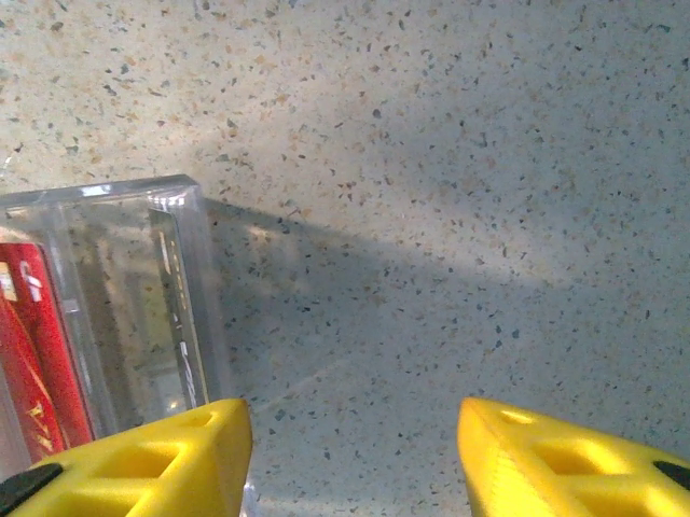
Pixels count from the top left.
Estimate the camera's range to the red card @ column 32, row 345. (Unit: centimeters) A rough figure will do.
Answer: 11 centimeters
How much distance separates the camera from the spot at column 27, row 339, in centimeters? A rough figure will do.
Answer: 11 centimeters
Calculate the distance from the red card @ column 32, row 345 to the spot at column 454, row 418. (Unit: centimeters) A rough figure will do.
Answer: 16 centimeters
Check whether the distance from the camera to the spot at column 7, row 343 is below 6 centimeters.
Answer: no
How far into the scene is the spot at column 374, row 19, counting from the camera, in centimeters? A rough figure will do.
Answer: 15 centimeters
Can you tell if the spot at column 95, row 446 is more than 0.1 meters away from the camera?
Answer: no
